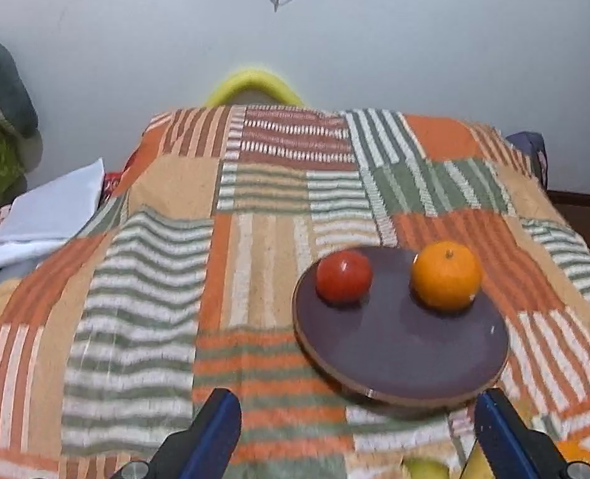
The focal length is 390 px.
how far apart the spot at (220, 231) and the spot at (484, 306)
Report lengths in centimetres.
29.9
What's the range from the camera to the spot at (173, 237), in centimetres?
42.7
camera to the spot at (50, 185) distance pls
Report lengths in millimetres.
780
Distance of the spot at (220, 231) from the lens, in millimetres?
441
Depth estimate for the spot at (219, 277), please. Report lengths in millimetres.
370
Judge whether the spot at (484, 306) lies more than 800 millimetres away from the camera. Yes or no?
No
